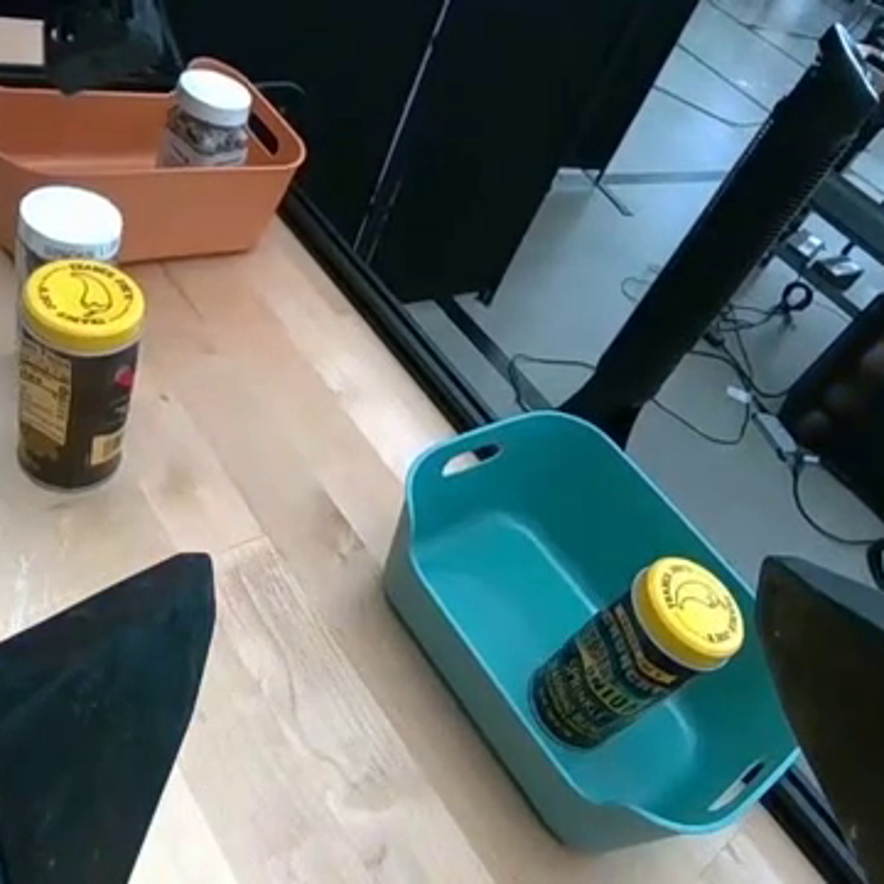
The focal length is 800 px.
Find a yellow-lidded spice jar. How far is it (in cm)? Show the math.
Position in the image: (79, 308)
Edge pixels: (21, 374), (134, 377)
Span in pixels = √((134 - 21)² + (377 - 374)²) = 113 px
Real span ≈ 4.8 cm
Distance from the camera = focal length · real span / span in pixels = 800 · 4.8 / 113 = 34.0 cm
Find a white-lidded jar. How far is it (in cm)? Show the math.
Position in the image: (205, 121)
Edge pixels: (201, 166), (210, 69)
Span in pixels = √((210 - 201)² + (166 - 69)²) = 97 px
Real span ≈ 5.9 cm
Distance from the camera = focal length · real span / span in pixels = 800 · 5.9 / 97 = 48.7 cm
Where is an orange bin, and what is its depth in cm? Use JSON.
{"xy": [42, 136], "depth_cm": 54.0}
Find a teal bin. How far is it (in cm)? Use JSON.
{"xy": [538, 519], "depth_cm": 47.4}
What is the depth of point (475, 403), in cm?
52.8
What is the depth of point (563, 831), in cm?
35.3
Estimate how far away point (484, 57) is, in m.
1.54
